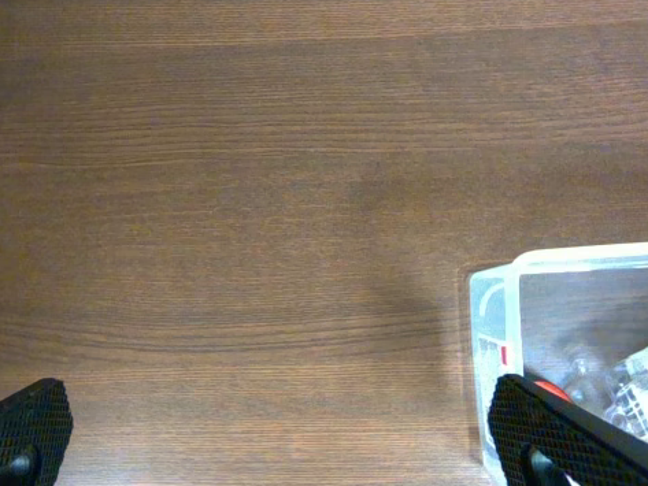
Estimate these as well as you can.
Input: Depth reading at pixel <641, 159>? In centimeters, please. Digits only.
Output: 39.8
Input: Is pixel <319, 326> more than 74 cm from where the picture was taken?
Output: No
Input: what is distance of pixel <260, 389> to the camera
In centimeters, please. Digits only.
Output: 36.3
